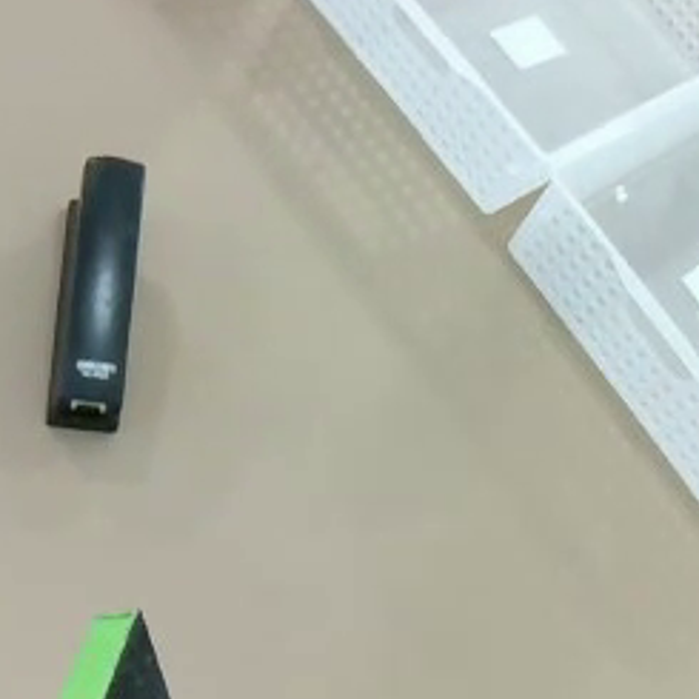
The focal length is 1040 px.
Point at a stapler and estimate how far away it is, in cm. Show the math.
Position in the image: (98, 292)
Edge pixels: (82, 430), (111, 157)
Span in pixels = √((111 − 82)² + (430 − 157)²) = 275 px
Actual span ≈ 12.1 cm
Depth = focal length × actual span / span in pixels = 1040 × 12.1 / 275 = 45.8 cm
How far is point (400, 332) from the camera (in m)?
0.541
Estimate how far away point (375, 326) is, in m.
0.536
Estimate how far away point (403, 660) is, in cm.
46.0
